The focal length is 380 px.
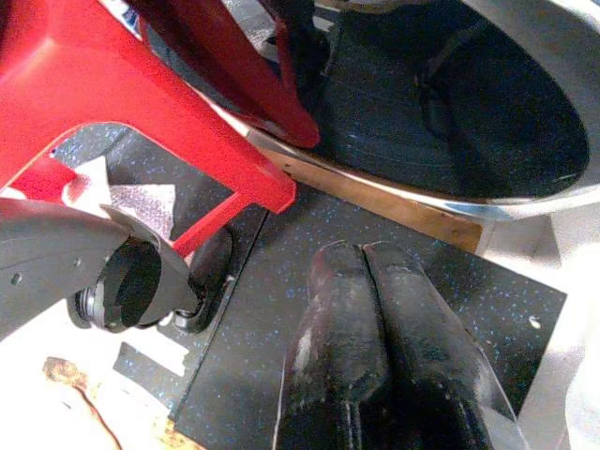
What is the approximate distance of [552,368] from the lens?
559mm

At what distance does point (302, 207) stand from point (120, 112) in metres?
0.394

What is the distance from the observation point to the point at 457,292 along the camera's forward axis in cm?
60.3

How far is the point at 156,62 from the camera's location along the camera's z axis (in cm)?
29.5

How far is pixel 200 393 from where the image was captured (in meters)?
0.650

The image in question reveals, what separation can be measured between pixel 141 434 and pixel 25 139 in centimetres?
61.8

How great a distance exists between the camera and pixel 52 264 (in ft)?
0.811

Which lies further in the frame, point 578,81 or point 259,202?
point 259,202

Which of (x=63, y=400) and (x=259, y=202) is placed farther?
(x=63, y=400)

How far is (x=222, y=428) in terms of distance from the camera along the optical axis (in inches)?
25.19

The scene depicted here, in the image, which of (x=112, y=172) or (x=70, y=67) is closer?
(x=70, y=67)

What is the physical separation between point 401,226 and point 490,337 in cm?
21.6

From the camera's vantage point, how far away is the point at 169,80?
1.019 ft

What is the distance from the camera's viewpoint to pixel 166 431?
672 mm

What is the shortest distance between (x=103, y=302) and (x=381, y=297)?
291 mm

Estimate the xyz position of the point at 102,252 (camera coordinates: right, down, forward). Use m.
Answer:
(-0.157, 0.022, 0.295)

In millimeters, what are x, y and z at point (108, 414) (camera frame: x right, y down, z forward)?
(-358, 348, 694)
